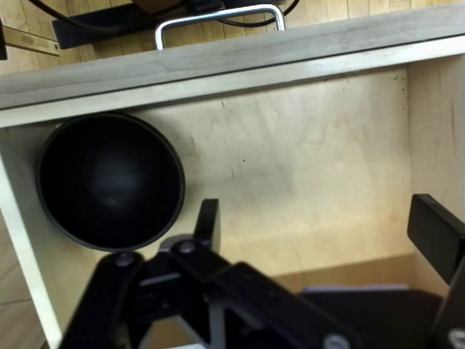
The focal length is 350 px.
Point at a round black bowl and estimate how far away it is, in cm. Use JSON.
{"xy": [112, 180], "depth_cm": 34.2}
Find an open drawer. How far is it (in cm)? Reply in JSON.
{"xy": [313, 169], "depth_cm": 36.1}
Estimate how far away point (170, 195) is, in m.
0.31
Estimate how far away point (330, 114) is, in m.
0.35
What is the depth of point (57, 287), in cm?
30.2
